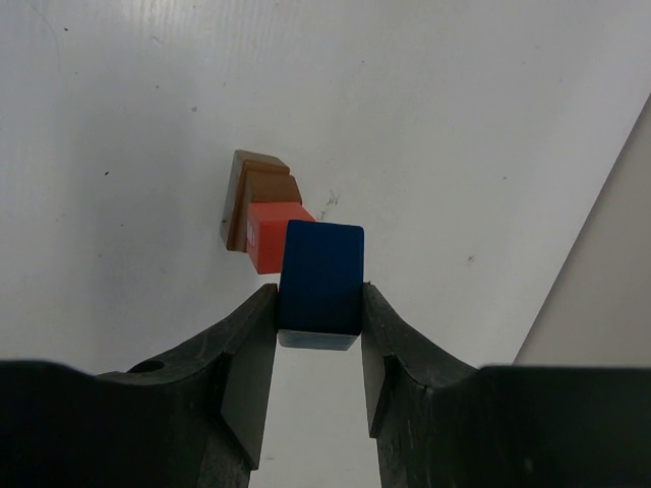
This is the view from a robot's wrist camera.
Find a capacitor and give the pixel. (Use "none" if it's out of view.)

none

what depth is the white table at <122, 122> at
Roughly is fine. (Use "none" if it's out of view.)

226 millimetres

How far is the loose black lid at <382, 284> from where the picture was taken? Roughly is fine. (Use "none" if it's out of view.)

none

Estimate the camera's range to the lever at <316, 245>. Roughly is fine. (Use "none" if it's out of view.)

none

